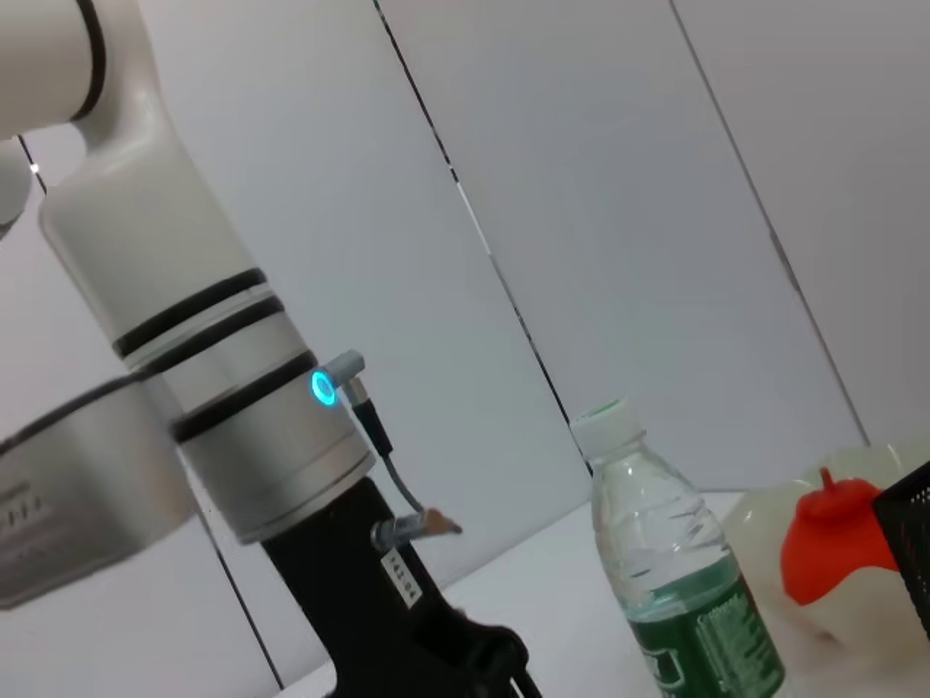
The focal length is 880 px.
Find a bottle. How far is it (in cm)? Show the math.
Position in the image: (676, 583)
Opposite edges: (611, 585), (724, 535)
Size in the image = √((724 − 611)² + (585 − 535)²) = 124 px
True size ≈ 5.8 cm
Distance from the camera = focal length × true size ÷ size in the image = 880 × 5.8 ÷ 124 = 41.2 cm
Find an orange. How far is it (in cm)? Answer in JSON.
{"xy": [836, 540], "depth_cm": 48.4}
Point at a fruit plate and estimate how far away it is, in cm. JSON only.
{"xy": [770, 583], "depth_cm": 52.6}
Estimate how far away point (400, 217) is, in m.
0.974
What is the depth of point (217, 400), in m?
0.343
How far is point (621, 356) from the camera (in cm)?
87.9
